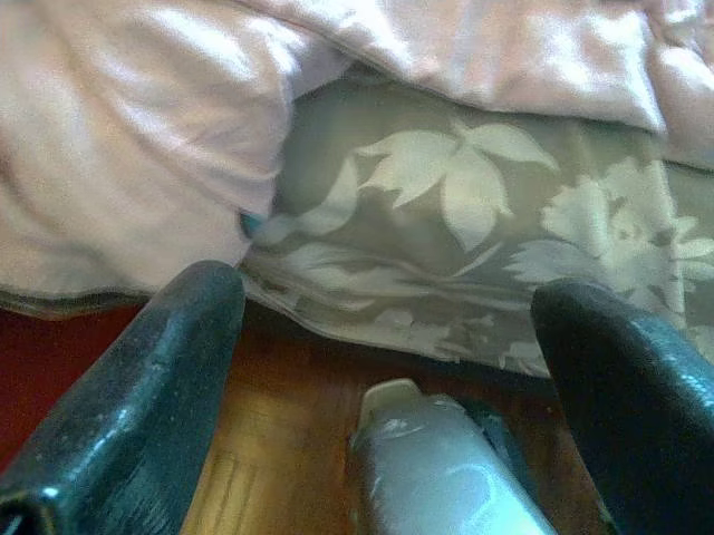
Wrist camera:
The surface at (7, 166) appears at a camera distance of 0.160 m.
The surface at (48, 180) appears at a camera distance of 0.161 m.
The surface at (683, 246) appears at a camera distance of 0.207 m.
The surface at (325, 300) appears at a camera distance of 0.338 m.
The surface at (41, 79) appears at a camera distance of 0.151 m.
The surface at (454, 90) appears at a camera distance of 0.184 m.
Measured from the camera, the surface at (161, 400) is 0.061 m away.
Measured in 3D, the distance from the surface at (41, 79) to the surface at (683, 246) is 0.273 m.
